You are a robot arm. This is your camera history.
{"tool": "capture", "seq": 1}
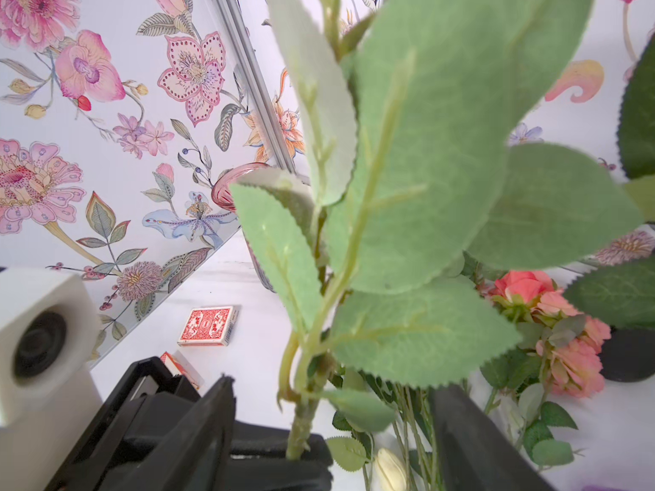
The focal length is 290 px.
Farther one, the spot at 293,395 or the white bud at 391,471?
the white bud at 391,471
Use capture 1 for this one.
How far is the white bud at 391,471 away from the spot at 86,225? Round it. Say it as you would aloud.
sixty-two centimetres
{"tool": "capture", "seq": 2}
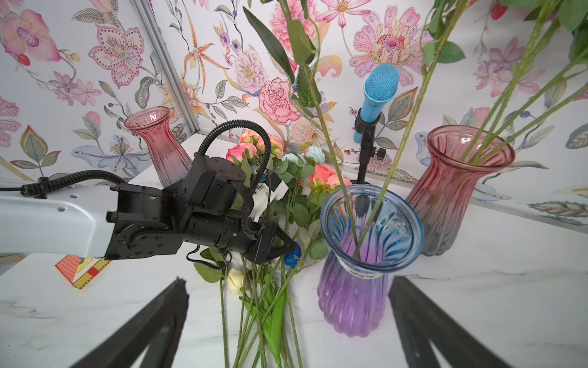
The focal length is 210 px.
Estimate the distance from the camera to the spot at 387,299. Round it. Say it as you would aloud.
thirty-seven centimetres
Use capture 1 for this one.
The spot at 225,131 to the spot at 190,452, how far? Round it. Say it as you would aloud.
seventy centimetres
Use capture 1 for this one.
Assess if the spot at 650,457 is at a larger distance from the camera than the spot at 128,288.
no
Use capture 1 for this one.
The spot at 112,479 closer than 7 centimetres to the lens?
no
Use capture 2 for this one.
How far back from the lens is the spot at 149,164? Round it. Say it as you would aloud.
seventy-six centimetres
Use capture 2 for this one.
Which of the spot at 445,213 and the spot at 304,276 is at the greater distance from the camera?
the spot at 304,276
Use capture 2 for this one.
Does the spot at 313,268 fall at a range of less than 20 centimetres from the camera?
no
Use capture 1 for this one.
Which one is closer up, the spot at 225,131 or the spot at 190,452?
the spot at 190,452
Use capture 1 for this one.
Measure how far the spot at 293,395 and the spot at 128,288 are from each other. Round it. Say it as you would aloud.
sixty-eight centimetres
